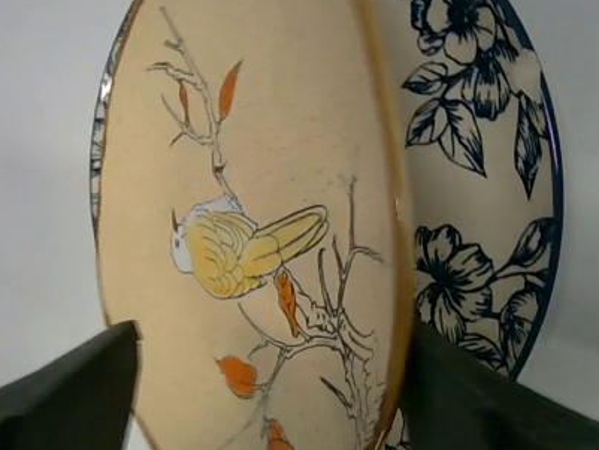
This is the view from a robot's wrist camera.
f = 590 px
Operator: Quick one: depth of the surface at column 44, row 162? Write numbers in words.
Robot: Thirty-five centimetres.
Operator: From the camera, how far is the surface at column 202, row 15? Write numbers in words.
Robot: Twenty-one centimetres.
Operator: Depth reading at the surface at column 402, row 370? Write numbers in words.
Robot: Fourteen centimetres.
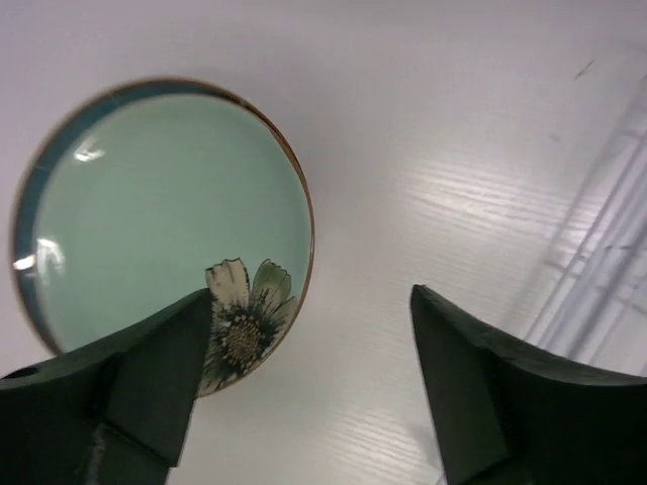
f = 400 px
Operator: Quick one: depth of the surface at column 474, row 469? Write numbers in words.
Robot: Nine centimetres.
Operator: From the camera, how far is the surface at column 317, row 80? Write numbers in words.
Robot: Thirty-one centimetres.
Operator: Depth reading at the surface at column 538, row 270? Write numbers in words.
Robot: Twenty-nine centimetres.
